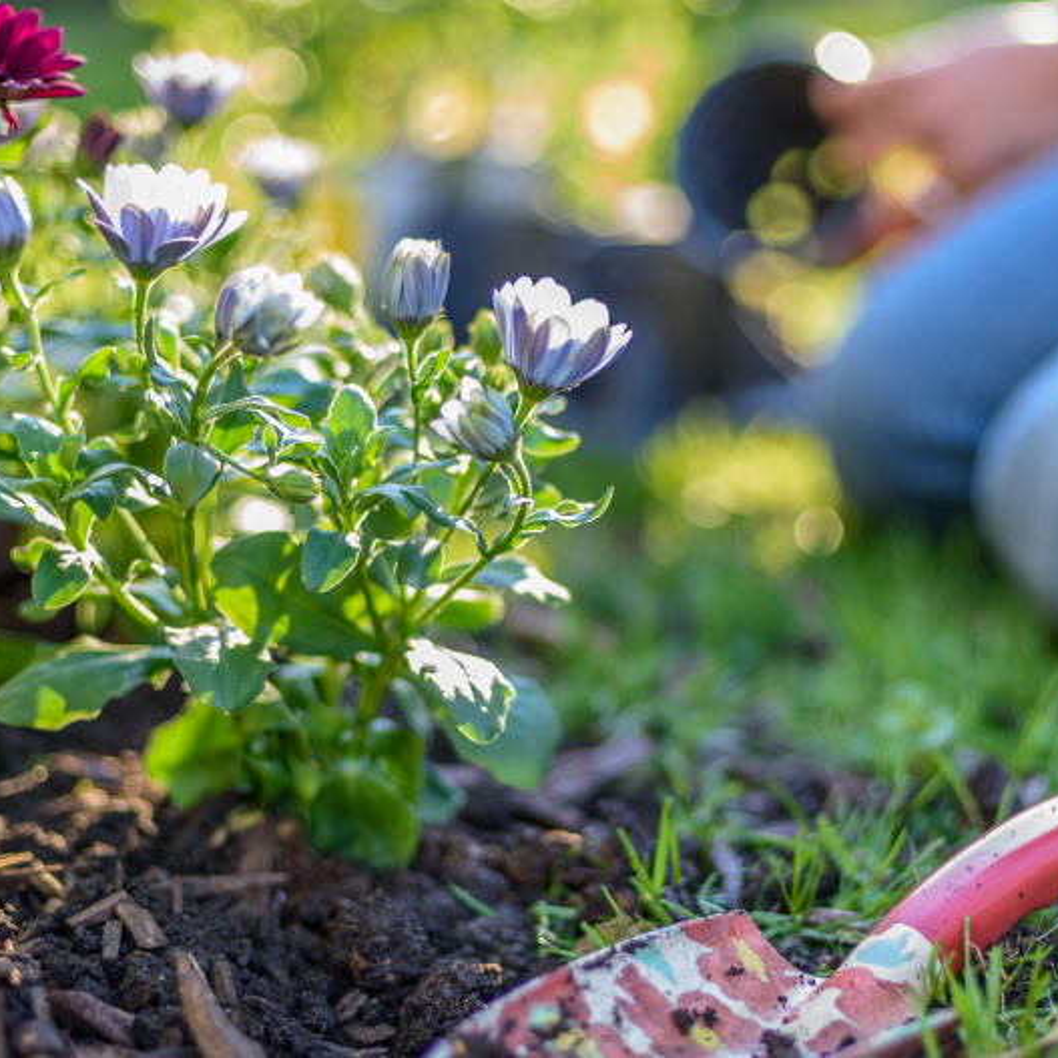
What distance is the red trowel handle from the camera at, in centimeters?

The red trowel handle sits about 57 cm away.

From the camera, how far is the green stem at pixel column 494, row 549, in centimeters?

54 cm or so.

Depth of the green leaf at pixel column 75, row 683 from the viewer, in centimeters?

About 58 cm from the camera.

How far away from the viewer does the spot at column 241, row 872 sit, in centimeters?

About 62 cm from the camera.

Report the depth value at the spot at column 577, row 350. Give it in centimeters.

Somewhere near 52 cm.

Distance from the red trowel handle at pixel column 1036, row 866 to the spot at column 577, row 350, in centimeters?

About 23 cm, straight-line.

How far do you reckon the green leaf at pixel column 75, row 683 is from the green stem at pixel column 494, row 549, in centimeters?

Somewhere around 15 cm.

Range to the spot at column 350, row 810, in centimeters?

62 cm, roughly.

